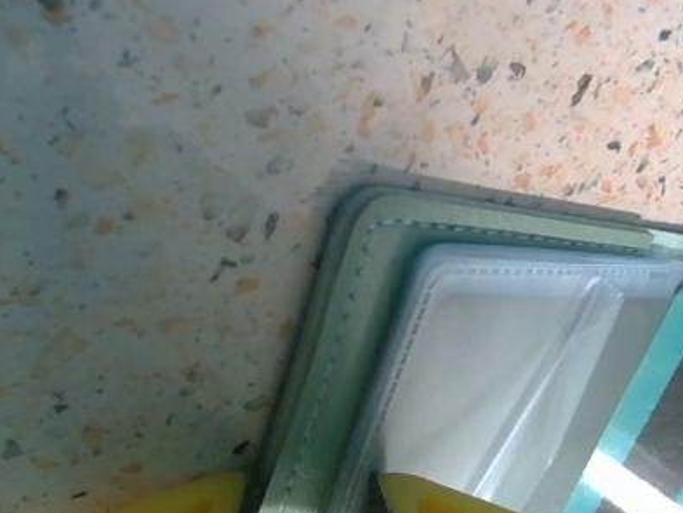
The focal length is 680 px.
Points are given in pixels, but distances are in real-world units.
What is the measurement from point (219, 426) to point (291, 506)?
1.7cm

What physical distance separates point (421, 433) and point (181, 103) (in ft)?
0.185

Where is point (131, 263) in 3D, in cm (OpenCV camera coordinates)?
(-2.2, 0.1, 6.9)

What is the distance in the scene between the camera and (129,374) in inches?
2.95

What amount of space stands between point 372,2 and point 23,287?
0.149 feet

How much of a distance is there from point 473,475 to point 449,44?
0.065 m

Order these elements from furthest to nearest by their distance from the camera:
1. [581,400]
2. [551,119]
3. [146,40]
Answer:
[581,400]
[551,119]
[146,40]

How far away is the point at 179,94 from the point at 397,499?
5.1 cm

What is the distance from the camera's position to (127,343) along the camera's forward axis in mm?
73

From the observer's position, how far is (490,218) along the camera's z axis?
0.297 ft

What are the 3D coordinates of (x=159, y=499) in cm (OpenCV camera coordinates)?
(-2.1, 2.8, 7.8)

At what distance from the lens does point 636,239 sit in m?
0.109

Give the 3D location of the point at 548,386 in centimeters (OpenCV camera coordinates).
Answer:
(3.2, 2.0, 10.7)

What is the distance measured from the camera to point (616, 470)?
0.126 meters

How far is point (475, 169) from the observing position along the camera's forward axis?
0.087 m

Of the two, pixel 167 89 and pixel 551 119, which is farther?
pixel 551 119

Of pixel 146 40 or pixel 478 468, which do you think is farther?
pixel 478 468

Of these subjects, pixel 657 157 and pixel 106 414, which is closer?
pixel 106 414

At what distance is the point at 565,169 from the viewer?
0.314 ft

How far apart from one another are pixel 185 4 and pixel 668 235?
89 mm

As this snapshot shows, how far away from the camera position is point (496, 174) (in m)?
0.089

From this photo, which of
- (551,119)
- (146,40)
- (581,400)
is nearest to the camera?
(146,40)

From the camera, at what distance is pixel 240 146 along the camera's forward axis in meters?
0.070
